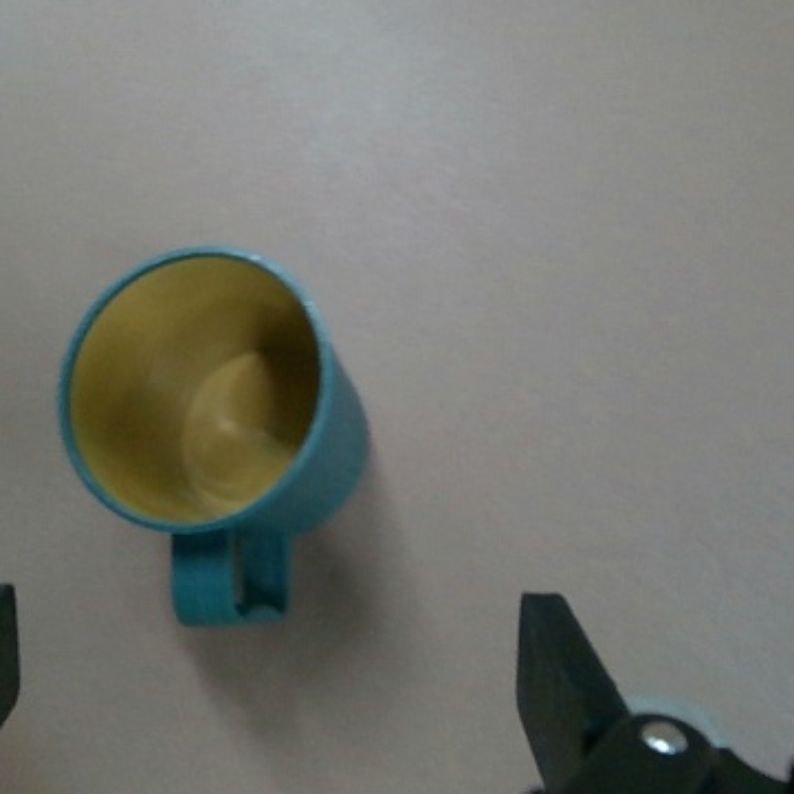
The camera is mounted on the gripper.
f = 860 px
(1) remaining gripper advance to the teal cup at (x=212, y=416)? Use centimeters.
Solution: 17.1 cm
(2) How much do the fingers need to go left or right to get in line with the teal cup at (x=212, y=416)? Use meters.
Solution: Left 0.034 m
